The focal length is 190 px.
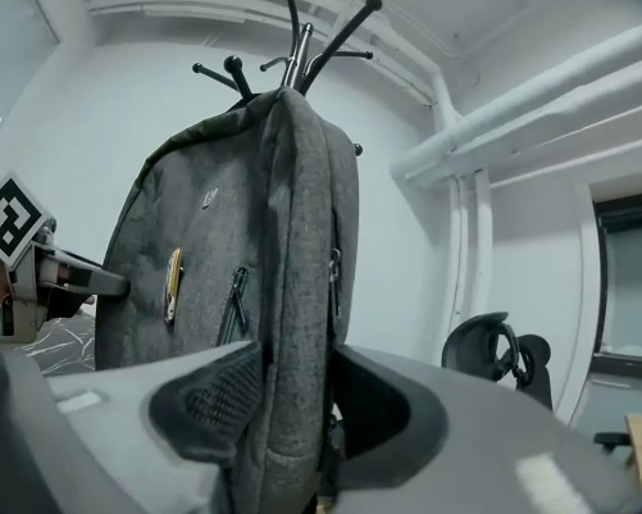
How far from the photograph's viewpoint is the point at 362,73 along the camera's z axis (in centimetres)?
124.8

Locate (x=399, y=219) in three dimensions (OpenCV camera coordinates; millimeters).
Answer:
(571, -264, 1360)

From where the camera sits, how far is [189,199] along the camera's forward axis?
0.575 feet

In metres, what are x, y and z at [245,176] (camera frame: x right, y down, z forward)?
(-0.066, -0.072, 0.155)

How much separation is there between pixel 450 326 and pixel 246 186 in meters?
1.378

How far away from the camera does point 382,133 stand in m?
1.315

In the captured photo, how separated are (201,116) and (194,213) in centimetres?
106.0

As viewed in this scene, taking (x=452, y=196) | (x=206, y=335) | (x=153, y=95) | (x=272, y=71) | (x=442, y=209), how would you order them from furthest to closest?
(x=442, y=209) → (x=452, y=196) → (x=272, y=71) → (x=153, y=95) → (x=206, y=335)

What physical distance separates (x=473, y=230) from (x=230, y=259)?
4.713ft

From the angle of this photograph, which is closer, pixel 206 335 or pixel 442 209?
pixel 206 335

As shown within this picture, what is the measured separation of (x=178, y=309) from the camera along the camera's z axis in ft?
0.461

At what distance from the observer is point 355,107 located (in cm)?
120.9

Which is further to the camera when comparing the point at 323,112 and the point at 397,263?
the point at 397,263

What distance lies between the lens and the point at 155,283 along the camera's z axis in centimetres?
16.5

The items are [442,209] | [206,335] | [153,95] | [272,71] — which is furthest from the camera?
[442,209]

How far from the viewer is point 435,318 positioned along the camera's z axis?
4.966 ft

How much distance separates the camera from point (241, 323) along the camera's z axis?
12.4cm

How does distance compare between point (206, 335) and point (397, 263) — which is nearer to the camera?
point (206, 335)

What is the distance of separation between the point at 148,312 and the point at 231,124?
22.3cm

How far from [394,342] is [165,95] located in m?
2.178

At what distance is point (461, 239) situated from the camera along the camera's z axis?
113.9cm

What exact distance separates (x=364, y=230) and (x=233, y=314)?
3.818 ft

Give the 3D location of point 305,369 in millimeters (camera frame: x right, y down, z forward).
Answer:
(-7, 60, 95)
